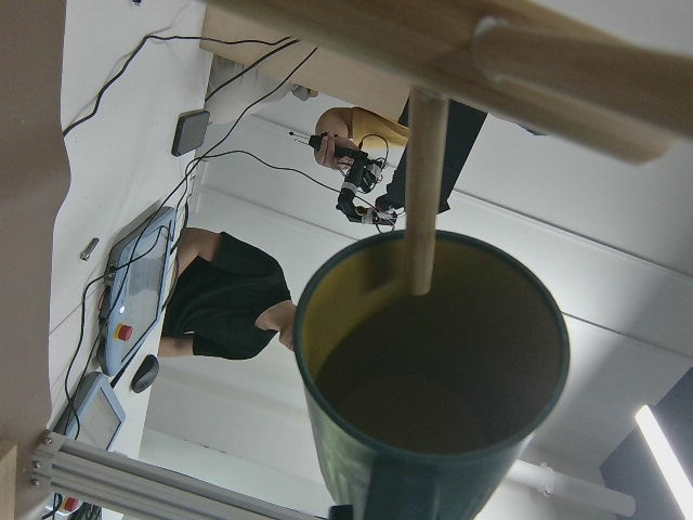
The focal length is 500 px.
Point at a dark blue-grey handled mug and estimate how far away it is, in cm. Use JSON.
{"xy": [431, 387], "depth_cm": 20.0}
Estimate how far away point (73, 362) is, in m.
0.85
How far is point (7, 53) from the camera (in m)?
0.31
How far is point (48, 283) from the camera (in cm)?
45.9
